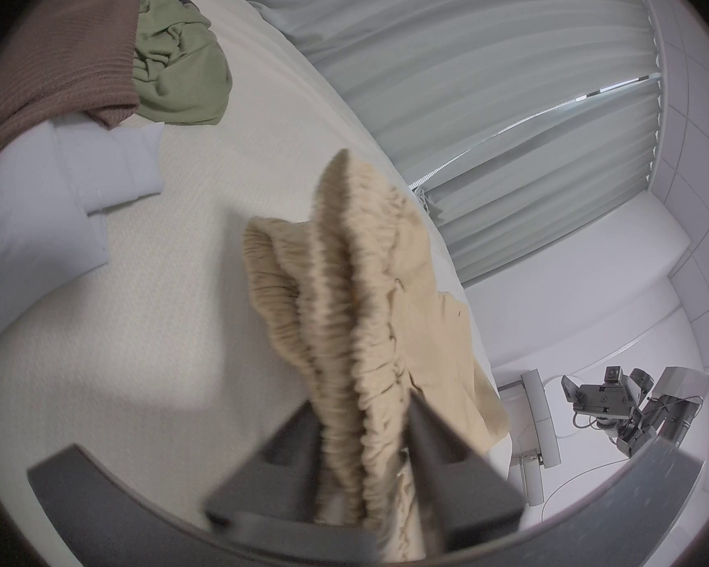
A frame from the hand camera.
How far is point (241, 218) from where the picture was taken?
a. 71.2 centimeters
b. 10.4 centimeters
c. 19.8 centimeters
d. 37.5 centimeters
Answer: b.
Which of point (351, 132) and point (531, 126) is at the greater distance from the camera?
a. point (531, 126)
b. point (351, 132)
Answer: a.
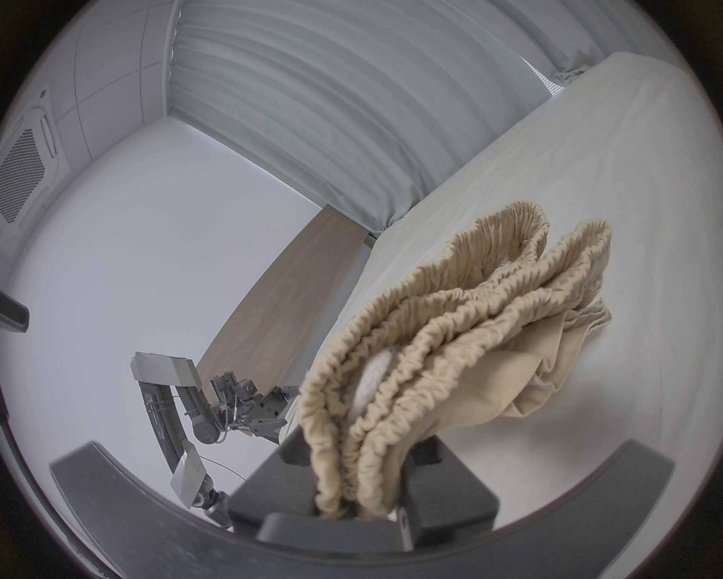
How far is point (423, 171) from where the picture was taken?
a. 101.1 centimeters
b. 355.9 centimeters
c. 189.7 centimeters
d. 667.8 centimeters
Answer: a.
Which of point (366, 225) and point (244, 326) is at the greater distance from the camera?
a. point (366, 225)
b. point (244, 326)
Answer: a.
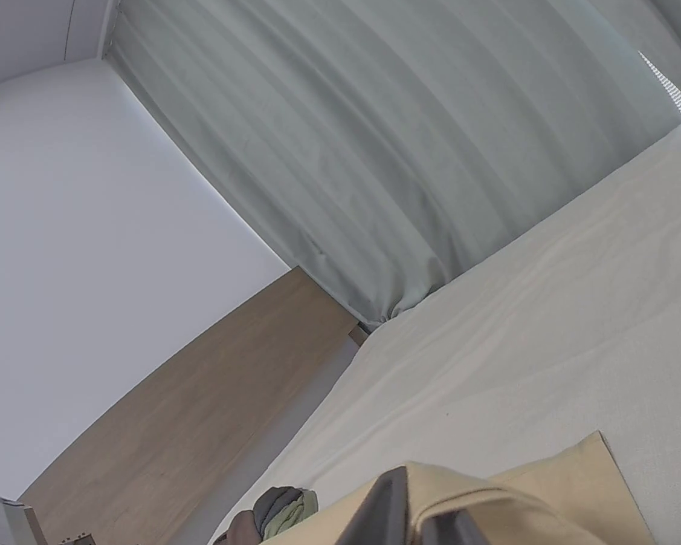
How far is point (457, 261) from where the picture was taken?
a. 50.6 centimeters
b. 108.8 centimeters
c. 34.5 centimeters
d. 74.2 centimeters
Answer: b.
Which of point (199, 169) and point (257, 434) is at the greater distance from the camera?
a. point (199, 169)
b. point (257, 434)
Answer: a.
